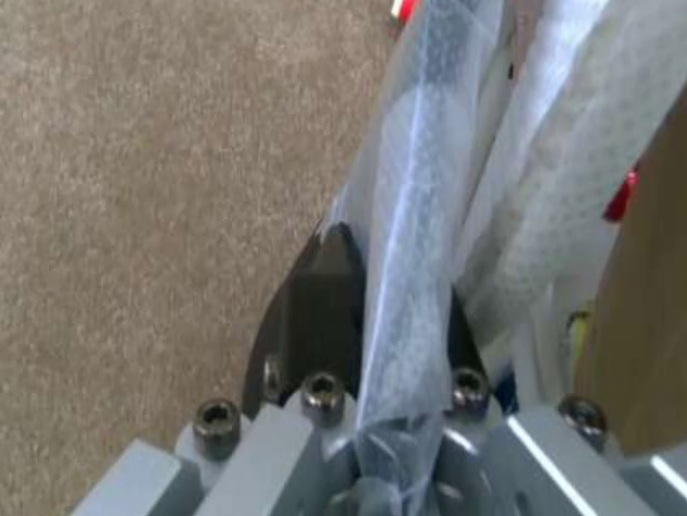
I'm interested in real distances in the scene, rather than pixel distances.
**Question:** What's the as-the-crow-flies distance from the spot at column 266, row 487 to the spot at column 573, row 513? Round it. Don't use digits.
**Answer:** four centimetres

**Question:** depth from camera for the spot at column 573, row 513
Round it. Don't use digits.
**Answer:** seven centimetres

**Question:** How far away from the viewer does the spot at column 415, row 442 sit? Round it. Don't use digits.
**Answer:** ten centimetres

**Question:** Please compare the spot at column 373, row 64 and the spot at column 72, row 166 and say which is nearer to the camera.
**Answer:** the spot at column 72, row 166

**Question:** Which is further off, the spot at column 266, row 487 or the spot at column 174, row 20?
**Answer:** the spot at column 174, row 20

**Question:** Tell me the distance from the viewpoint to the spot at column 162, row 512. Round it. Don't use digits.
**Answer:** seven centimetres

